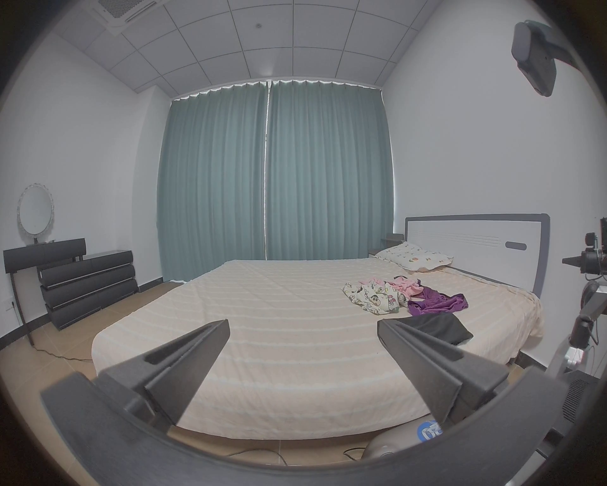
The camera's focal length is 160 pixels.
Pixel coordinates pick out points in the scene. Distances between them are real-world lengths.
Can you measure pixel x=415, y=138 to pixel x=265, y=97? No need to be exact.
Straight line: 2.0 m.
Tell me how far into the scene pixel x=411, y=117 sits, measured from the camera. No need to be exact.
1.4 m, roughly.
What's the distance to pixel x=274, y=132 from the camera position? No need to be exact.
I'd estimate 1.8 m.
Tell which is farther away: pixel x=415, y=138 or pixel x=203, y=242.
Pixel x=203, y=242 is further.
